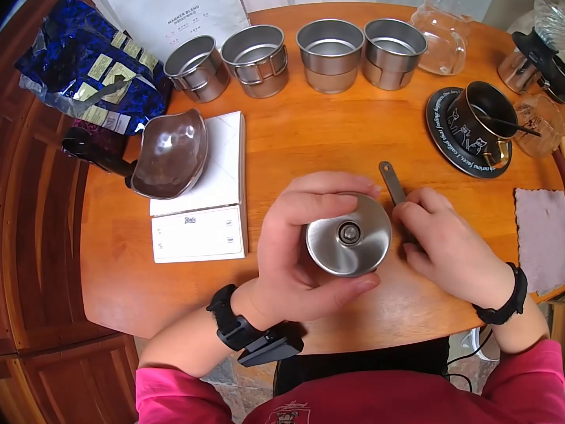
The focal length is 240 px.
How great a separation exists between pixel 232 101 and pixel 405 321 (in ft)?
1.26

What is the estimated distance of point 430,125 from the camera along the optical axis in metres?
0.25

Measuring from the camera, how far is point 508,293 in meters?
0.14

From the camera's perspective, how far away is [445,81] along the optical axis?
0.28 m

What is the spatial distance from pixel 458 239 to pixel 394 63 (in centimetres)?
23.4

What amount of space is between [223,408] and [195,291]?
0.511ft

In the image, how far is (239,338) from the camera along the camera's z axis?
0.639ft

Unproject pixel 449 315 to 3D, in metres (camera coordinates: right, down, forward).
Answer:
(0.193, 0.123, 0.217)

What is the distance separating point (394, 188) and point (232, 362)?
43.79 inches

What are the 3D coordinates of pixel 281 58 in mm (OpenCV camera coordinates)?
(-8, -194, 265)

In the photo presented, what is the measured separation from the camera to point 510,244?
0.702ft

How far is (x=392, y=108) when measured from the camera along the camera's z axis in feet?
0.93

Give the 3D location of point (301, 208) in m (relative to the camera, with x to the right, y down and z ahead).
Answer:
(0.010, -0.002, 0.127)

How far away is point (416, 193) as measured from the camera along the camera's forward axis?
21.5cm

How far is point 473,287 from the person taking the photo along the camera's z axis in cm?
15.1

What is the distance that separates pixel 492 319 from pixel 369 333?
14.8 cm

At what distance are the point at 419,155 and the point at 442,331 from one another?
8.72 inches

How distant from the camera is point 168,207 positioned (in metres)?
0.29
